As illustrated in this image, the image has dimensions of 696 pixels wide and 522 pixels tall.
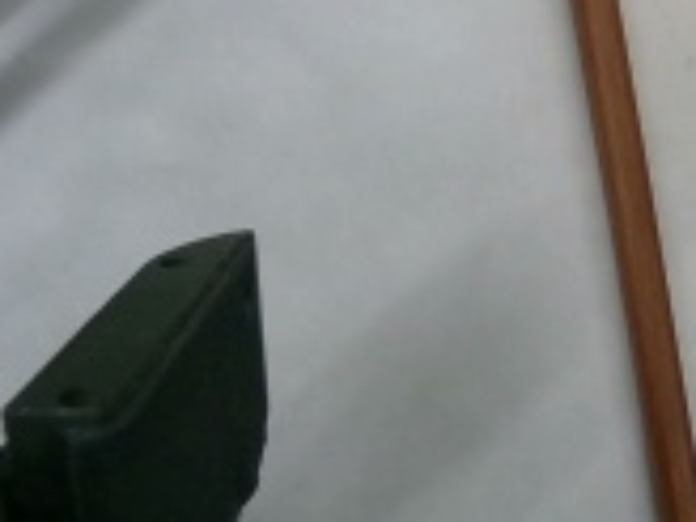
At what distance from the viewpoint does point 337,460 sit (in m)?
0.142

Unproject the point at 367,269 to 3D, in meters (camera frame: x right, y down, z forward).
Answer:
(0.004, 0.001, 0.146)

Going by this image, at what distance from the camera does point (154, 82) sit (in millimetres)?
152

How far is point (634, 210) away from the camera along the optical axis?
14.3cm

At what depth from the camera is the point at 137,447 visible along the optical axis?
0.071 metres

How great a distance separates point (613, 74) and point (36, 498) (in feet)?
0.362

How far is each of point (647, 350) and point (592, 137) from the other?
35 millimetres

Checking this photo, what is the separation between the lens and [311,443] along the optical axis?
0.143 m

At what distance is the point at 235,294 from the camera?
0.092 meters

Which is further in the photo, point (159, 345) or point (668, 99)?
point (668, 99)

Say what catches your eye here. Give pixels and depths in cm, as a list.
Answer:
- white table (333, 142): 14.9 cm
- brown chopstick (634, 269): 14.2 cm

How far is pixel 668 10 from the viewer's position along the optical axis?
0.486 feet

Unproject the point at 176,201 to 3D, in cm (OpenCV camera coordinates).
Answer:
(-2.6, -0.9, 14.9)

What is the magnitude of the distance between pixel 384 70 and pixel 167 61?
0.035 metres

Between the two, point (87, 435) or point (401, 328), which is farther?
point (401, 328)

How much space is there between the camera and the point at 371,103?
5.88 inches

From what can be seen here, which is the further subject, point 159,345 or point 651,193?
point 651,193

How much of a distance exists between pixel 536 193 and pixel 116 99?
6.8cm
